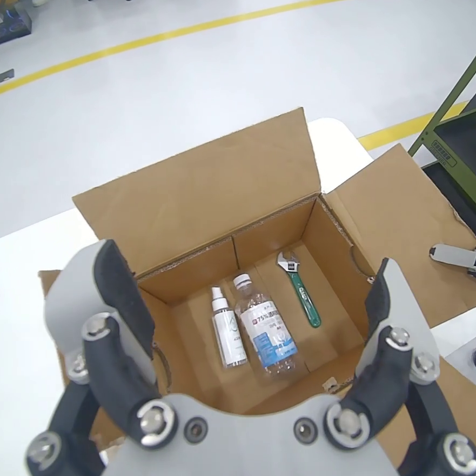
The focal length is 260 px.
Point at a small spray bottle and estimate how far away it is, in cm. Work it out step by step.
Location: (225, 329)
Edges: (213, 286), (236, 366)
Size in the image = √((236 - 213)² + (366 - 286)²) = 83 px
Real size ≈ 12.9 cm
Distance = focal length · real size / size in the image = 260 · 12.9 / 83 = 40.4 cm
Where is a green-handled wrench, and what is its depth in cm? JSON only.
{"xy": [300, 287], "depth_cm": 44.4}
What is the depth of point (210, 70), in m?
1.616
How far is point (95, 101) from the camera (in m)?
1.506
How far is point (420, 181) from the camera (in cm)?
32.2
